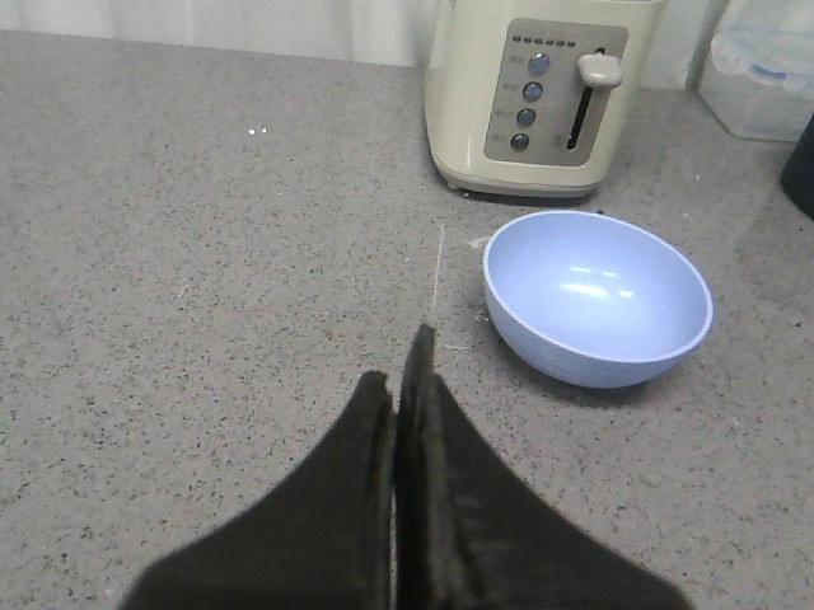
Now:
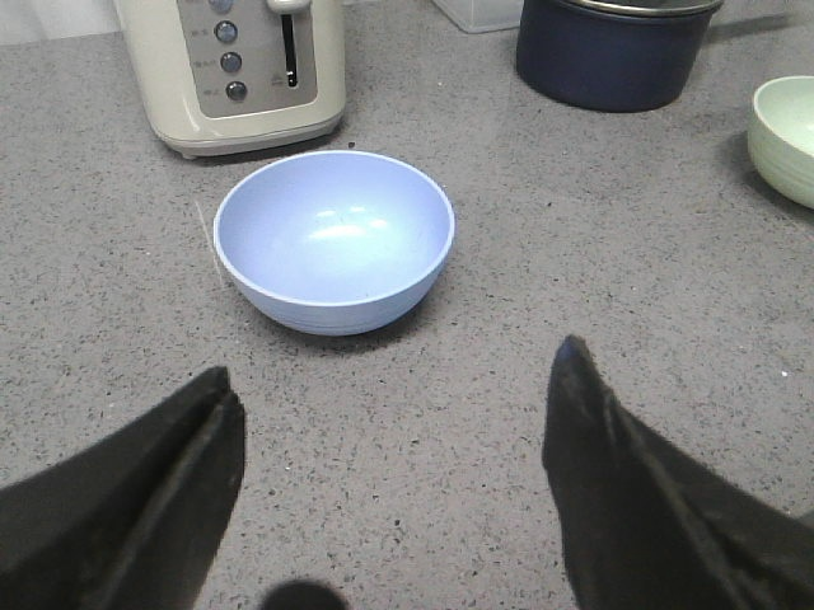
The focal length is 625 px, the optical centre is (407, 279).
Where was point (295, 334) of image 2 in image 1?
[523, 368]
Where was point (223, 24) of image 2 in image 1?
[532, 85]
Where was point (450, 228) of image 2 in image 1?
[706, 320]
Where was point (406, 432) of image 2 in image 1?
[614, 495]
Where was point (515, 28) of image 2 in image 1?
[786, 143]
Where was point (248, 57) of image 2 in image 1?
[542, 116]
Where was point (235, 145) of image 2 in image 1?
[499, 187]
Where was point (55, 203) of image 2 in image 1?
[340, 197]
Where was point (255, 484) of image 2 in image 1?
hidden
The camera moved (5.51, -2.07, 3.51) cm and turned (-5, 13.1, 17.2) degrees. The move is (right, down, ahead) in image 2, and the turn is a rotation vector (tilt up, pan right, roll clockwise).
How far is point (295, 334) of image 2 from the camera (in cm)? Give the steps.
In image 1: (523, 368)
Lens distortion: small
Corrected for the turn = (523, 368) rotated by (5, -13.1, -17.2) degrees = (393, 296)
Shift in x = 393 - 295 = 98 px
Pixels from centre = 393 - 407 = -14 px
Depth = (focal length × move right - pixels from centre × move ahead) / shift = (625 × 5.51 - (-14) × 3.51) / 98 = (3443.75 - (-49.14)) / 98 = 3492.89 / 98 = 35.6 cm
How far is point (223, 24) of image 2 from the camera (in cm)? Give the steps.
In image 1: (532, 85)
Lens distortion: small
Corrected for the turn = (532, 85) rotated by (5, -13.1, -17.2) degrees = (319, 18)
Shift in x = 319 - 223 = 96 px
Pixels from centre = 319 - 407 = -88 px
Depth = (focal length × move right - pixels from centre × move ahead) / shift = (625 × 5.51 - (-88) × 3.51) / 96 = (3443.75 - (-308.88)) / 96 = 3752.63 / 96 = 39.1 cm
